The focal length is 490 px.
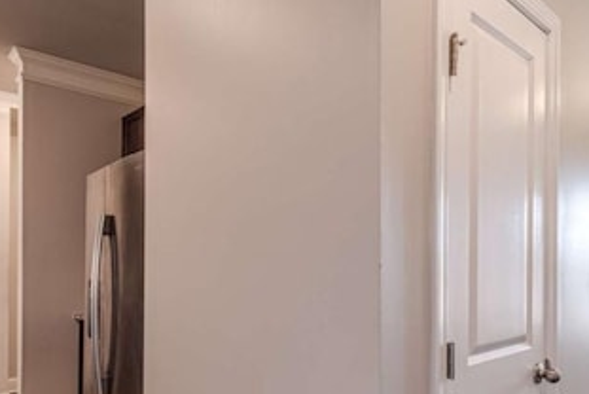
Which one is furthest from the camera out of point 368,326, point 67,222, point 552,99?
point 67,222

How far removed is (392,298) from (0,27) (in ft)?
11.0

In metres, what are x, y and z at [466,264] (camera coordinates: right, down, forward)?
(0.47, 0.18, 1.27)

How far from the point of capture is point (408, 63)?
119 cm

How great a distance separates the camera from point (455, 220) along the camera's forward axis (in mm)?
1246

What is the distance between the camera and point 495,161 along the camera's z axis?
4.64 feet

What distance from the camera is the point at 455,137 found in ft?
4.20

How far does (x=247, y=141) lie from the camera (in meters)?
1.52

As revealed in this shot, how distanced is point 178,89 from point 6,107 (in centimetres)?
347

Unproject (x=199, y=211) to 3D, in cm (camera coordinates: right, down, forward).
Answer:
(-32, 6, 171)

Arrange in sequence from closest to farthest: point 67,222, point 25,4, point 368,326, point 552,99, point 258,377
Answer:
point 368,326
point 258,377
point 552,99
point 25,4
point 67,222

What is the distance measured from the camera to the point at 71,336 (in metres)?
3.79

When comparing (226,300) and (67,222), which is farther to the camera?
(67,222)

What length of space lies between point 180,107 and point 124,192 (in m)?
0.74

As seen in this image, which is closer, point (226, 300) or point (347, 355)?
point (347, 355)

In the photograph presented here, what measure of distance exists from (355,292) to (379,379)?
0.20 metres

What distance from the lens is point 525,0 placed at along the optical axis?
5.27 feet

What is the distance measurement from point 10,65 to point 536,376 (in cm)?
415

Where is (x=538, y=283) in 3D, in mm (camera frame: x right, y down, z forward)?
(817, 291, 1549)

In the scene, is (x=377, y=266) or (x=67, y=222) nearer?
(x=377, y=266)

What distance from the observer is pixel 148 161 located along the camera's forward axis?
2.05 m

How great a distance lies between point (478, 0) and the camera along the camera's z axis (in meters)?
1.42

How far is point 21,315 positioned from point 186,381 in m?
2.48
